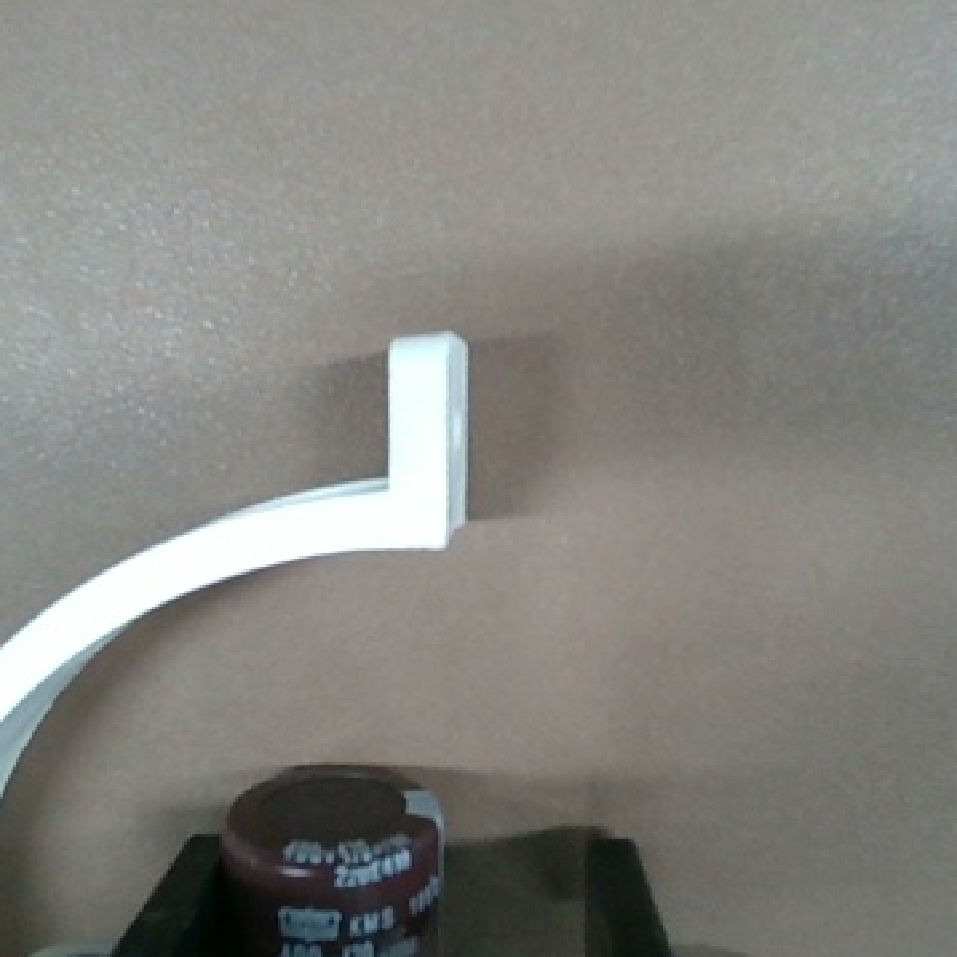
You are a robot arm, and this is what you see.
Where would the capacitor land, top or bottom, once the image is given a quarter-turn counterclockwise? bottom
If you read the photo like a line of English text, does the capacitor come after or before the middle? before
